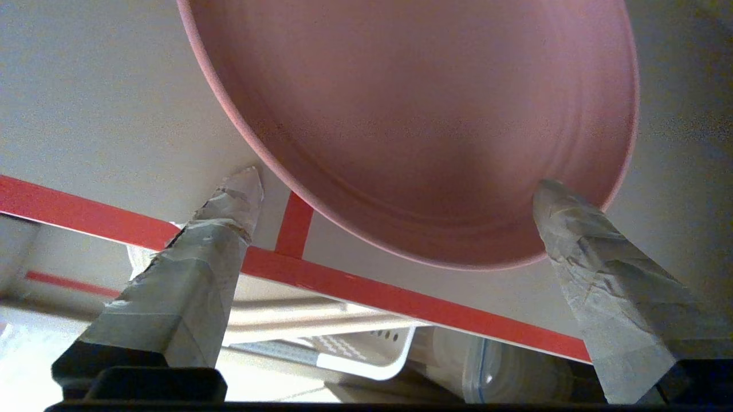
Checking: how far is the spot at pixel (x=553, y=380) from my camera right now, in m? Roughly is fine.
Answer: The camera is 0.43 meters from the spot at pixel (x=553, y=380).
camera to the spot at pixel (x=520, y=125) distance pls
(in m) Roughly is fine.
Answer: I'd estimate 0.17 meters.
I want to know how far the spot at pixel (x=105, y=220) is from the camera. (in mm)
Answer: 119 millimeters, roughly.
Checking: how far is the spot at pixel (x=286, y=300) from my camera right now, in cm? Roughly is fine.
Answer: 21 centimeters.
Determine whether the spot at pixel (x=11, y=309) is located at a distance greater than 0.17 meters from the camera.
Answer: yes
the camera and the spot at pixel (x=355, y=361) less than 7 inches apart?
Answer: no
